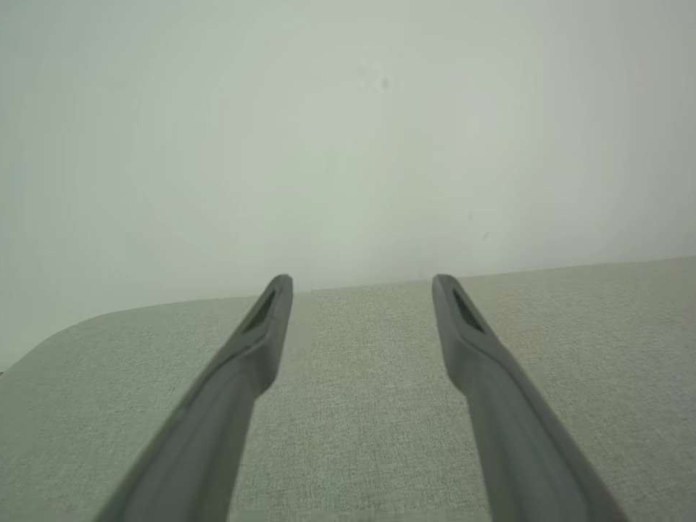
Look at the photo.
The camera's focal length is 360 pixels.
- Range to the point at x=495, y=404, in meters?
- About 0.068 m.
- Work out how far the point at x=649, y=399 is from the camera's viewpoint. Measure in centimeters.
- About 23.5 cm.
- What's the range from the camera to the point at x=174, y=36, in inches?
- About 17.6 in.
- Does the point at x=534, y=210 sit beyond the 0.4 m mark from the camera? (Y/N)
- Y.
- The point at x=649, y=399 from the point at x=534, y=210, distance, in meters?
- About 0.379 m.
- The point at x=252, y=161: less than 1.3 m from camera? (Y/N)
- Y.
